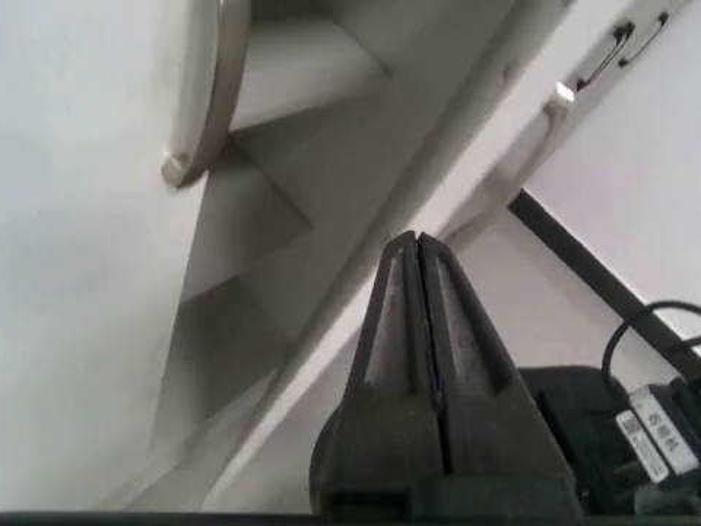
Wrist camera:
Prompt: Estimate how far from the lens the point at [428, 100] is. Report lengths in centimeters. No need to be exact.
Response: 41

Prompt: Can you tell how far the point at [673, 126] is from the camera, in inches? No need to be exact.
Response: 34

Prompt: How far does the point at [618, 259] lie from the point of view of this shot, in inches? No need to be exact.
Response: 42

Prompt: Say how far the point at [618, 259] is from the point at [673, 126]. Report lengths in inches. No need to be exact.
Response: 12

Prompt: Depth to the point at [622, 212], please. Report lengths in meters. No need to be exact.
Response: 1.01

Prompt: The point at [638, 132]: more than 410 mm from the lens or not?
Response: yes

